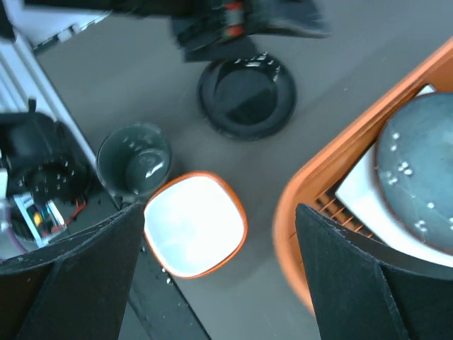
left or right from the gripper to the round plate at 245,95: right
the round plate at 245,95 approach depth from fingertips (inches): 11.3
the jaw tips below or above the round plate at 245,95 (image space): below
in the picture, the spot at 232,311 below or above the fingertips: below
